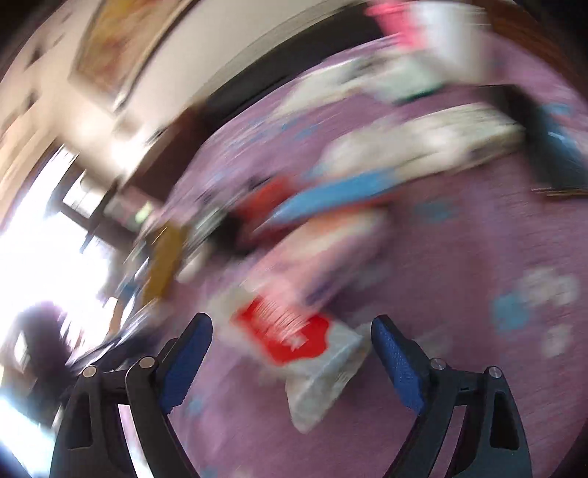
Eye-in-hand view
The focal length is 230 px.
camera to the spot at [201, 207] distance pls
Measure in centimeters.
37.9 centimeters.
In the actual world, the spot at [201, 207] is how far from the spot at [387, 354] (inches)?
14.9 inches.
